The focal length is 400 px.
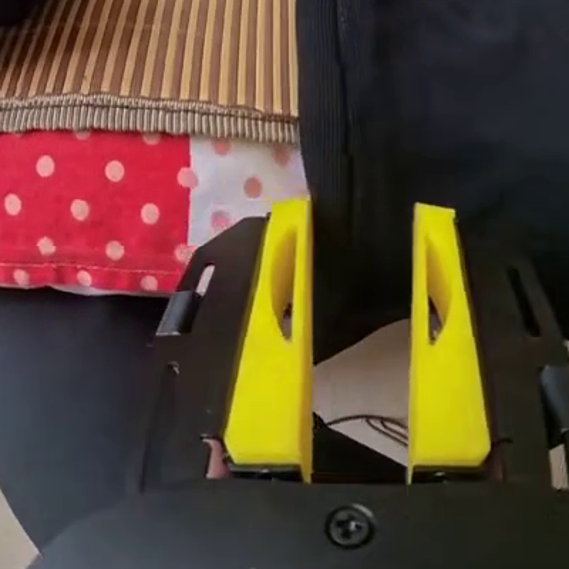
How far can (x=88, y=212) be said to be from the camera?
20.2 cm

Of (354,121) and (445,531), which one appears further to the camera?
(354,121)

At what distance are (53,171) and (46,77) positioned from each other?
0.176 feet

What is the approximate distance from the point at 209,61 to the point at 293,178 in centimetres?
8.3

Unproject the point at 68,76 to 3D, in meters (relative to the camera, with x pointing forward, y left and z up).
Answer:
(0.187, 0.124, 0.106)

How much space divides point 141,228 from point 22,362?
107 mm

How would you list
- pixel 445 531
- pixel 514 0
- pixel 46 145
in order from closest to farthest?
pixel 445 531
pixel 46 145
pixel 514 0

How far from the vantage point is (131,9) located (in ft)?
0.648

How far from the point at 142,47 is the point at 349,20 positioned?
0.395 feet

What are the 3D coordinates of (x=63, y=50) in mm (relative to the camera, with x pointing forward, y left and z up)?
(188, 133, 123)

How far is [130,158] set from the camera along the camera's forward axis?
19.9 cm

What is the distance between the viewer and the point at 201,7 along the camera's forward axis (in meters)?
0.207

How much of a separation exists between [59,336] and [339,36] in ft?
0.774

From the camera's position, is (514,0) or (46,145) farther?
(514,0)

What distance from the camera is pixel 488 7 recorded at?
0.267m

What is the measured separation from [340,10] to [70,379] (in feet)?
0.861

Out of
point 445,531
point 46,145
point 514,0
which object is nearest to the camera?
point 445,531

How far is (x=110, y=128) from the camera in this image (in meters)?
0.190

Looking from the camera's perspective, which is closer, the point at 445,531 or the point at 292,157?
the point at 445,531

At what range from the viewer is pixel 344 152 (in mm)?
196

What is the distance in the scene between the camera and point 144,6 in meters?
0.200

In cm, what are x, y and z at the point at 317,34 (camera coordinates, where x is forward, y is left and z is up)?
(19.5, -1.4, 13.8)

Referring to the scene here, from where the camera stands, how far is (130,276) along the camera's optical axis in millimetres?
221
